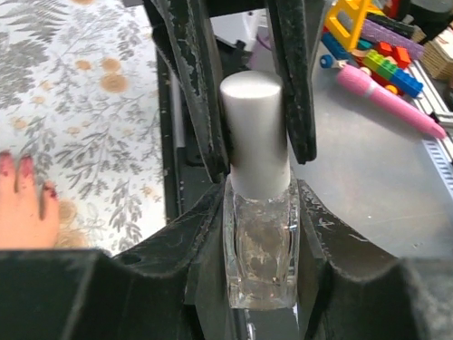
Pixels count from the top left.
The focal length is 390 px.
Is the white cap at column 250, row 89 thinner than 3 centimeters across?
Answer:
Yes.
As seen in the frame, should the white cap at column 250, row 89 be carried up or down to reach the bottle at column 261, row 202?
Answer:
Down.
